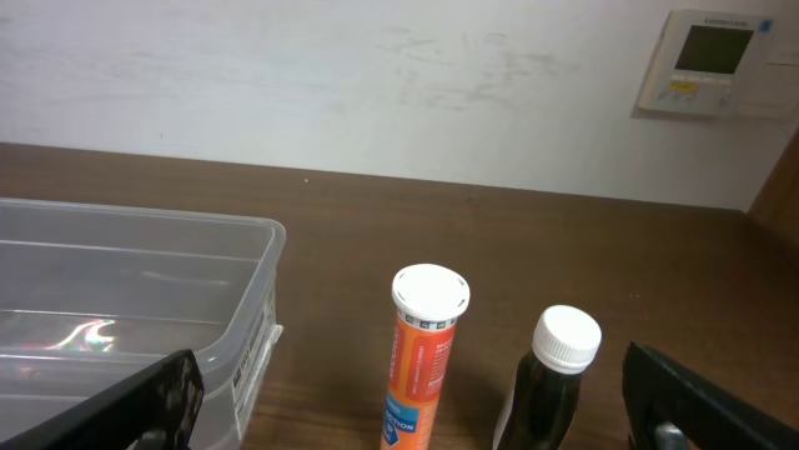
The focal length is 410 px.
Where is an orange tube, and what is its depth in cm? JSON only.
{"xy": [422, 356], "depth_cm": 17.5}
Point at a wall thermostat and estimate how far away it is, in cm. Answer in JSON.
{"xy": [713, 63], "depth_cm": 53.6}
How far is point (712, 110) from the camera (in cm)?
56.7
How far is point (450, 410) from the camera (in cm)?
28.2
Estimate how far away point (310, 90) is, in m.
0.579
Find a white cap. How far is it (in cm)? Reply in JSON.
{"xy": [567, 338], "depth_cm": 18.8}
